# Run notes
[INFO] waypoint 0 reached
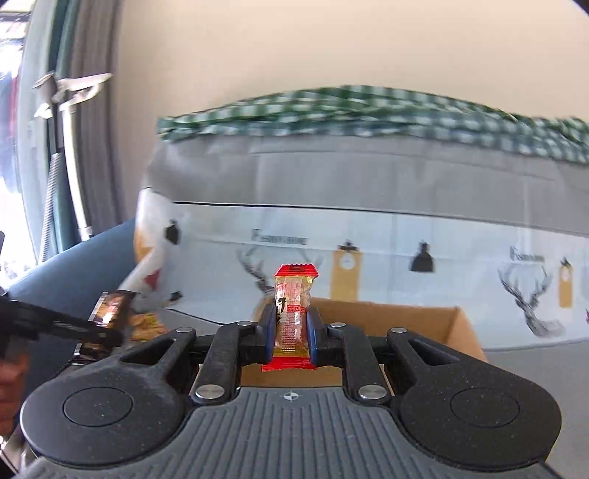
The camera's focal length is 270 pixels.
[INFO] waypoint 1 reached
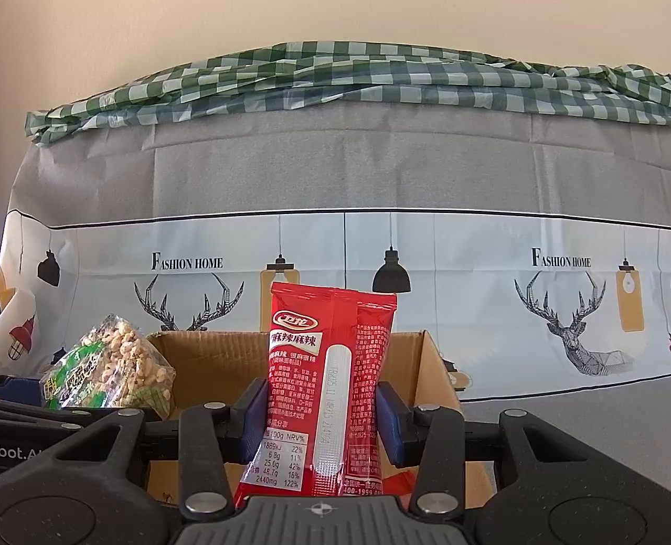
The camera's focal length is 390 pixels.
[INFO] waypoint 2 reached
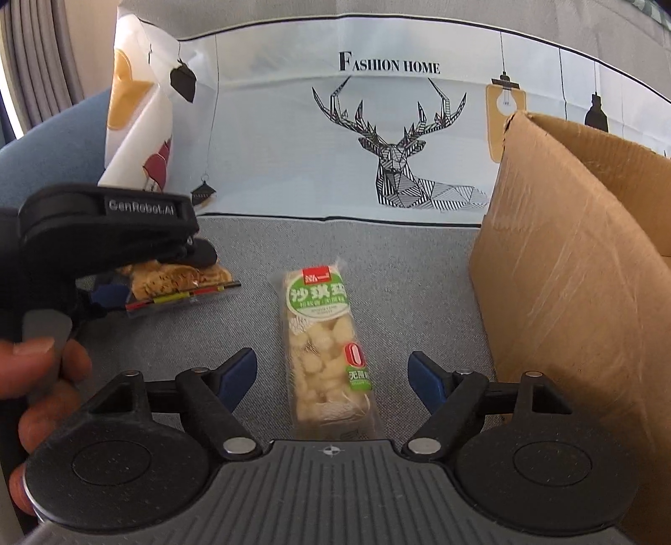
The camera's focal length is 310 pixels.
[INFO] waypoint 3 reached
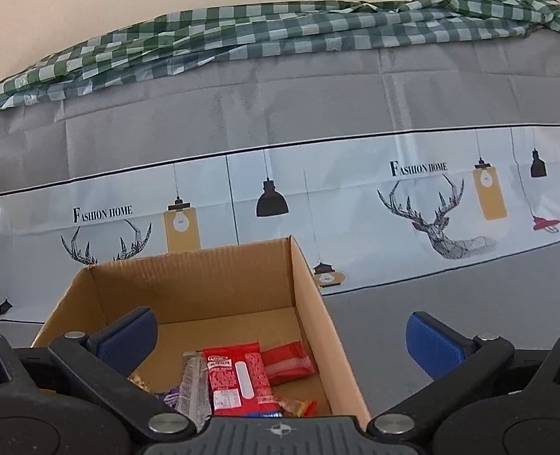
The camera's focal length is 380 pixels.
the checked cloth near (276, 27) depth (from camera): 66 cm
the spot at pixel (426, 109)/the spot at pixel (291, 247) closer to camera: the spot at pixel (291, 247)
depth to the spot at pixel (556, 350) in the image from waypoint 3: 7 cm
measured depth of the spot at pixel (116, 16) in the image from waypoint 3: 75 cm
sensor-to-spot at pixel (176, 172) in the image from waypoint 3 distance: 68 cm
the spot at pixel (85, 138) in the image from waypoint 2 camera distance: 19 cm
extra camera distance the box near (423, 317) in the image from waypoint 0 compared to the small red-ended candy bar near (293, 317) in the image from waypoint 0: 21 cm
